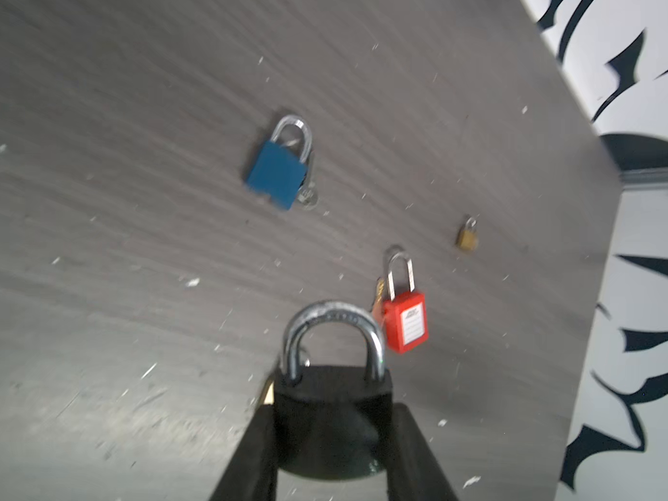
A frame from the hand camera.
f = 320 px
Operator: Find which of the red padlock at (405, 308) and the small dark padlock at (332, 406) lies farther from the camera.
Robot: the red padlock
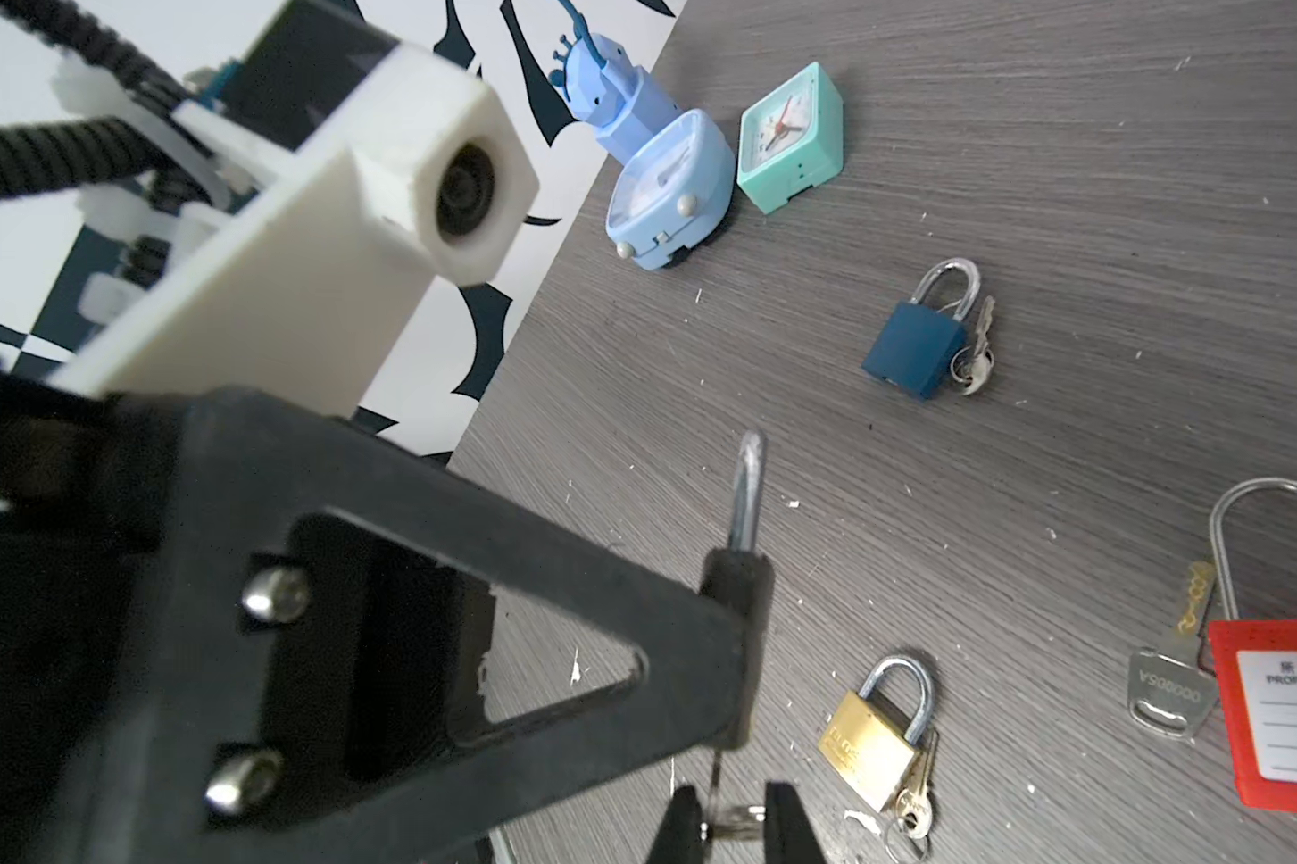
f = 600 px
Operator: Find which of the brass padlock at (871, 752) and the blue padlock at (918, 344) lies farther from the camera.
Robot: the blue padlock
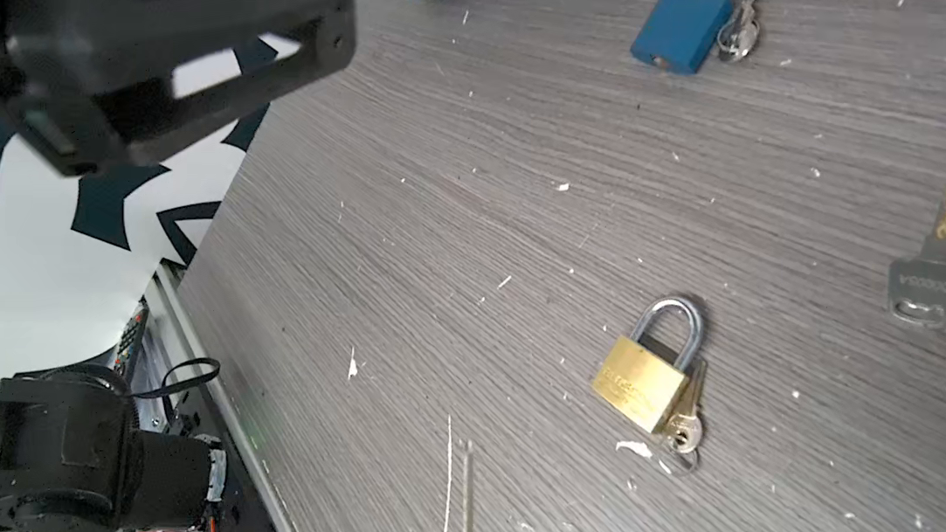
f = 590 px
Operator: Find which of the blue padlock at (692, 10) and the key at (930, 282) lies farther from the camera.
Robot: the blue padlock
